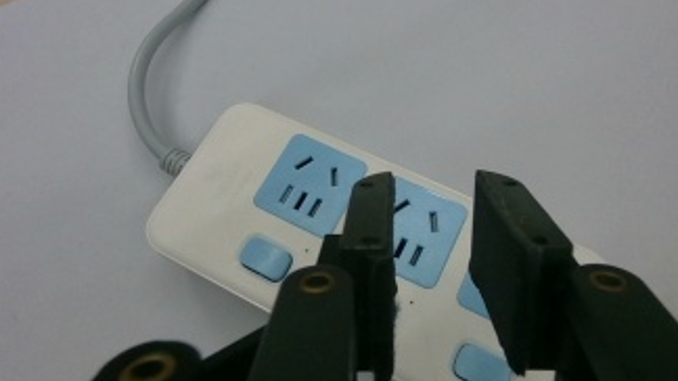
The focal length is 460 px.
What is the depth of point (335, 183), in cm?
17.6
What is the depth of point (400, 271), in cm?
16.3
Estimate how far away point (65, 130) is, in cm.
22.1
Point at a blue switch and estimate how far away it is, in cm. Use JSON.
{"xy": [266, 258], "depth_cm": 16.4}
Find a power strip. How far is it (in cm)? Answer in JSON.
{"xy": [252, 206], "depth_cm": 17.3}
